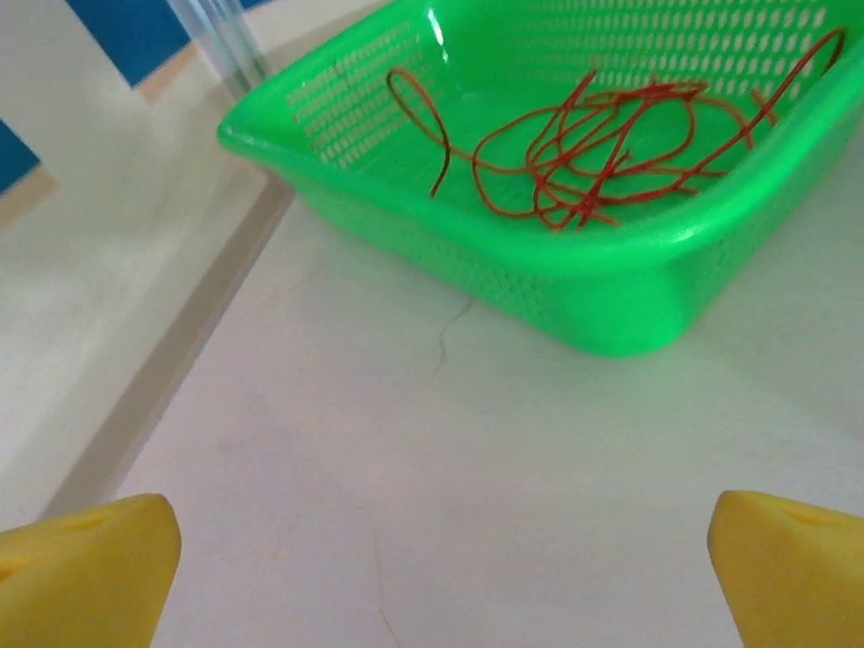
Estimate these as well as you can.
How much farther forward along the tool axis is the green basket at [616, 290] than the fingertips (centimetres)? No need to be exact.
10

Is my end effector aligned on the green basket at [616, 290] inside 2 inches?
No.

